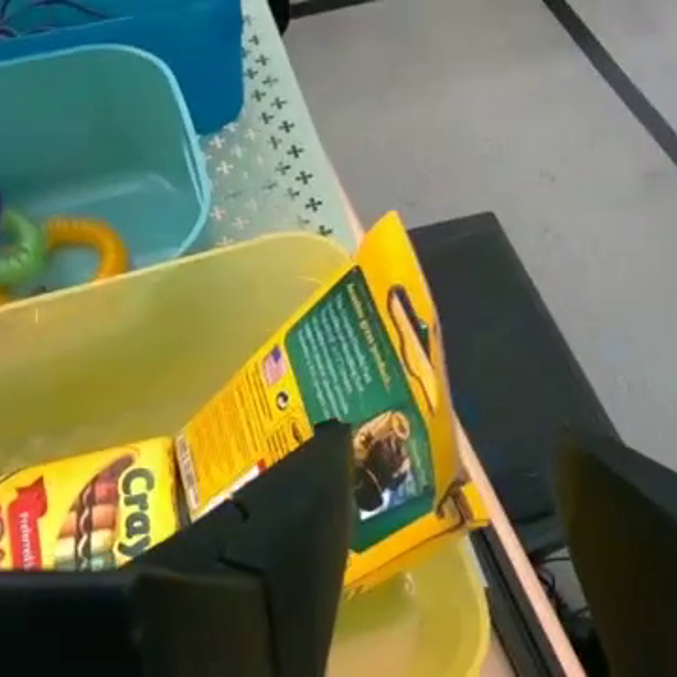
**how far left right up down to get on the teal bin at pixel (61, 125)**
left: 0.137 m / up: 0.052 m

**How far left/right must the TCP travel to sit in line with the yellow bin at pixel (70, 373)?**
left: 0.108 m

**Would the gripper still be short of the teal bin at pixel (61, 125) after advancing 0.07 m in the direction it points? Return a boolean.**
true

